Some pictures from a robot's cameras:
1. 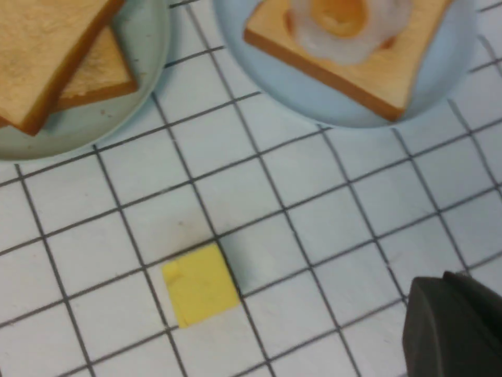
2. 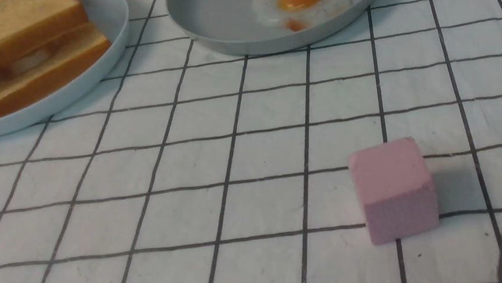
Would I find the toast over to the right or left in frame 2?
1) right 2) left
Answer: 2
